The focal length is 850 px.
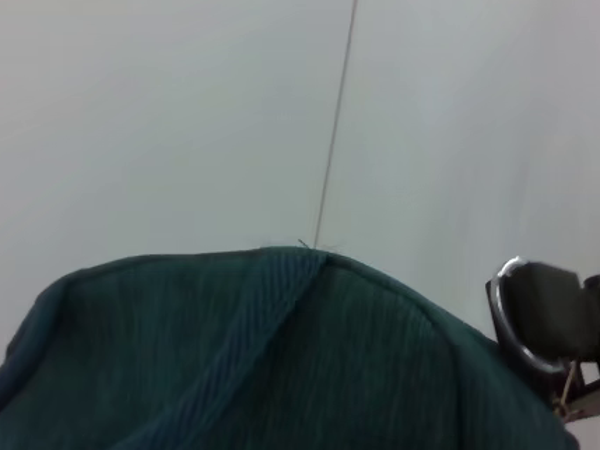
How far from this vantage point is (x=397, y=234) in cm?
72.5

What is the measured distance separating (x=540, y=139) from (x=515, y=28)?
132mm

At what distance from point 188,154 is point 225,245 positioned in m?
0.072

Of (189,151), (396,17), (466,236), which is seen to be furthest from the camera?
(466,236)

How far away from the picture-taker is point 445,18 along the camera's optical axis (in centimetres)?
72.8

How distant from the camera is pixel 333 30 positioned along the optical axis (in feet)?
2.022

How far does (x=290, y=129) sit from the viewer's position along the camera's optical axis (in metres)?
0.596

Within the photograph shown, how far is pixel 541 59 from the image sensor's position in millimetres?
877

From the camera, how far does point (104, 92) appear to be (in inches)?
18.49

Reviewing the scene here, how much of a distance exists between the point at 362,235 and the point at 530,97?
291 millimetres

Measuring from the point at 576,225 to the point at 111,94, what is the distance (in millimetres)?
684

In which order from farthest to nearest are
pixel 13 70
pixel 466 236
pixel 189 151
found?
pixel 466 236, pixel 189 151, pixel 13 70

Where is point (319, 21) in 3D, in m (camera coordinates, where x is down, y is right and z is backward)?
(-0.143, 0.014, -0.604)

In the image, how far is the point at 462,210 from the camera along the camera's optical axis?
0.801 metres

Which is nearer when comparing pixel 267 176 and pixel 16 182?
pixel 16 182

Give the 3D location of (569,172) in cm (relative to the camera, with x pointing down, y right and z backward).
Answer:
(-5.8, 29.8, -96.8)

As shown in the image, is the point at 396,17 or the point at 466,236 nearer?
the point at 396,17

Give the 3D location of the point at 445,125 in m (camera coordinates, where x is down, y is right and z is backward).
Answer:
(-0.087, 0.127, -0.755)

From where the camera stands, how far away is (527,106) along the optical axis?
868mm

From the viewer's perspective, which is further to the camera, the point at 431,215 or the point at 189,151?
the point at 431,215

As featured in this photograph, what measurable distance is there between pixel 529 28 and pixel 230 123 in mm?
419

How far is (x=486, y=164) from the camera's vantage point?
0.822m

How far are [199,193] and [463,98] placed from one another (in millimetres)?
328
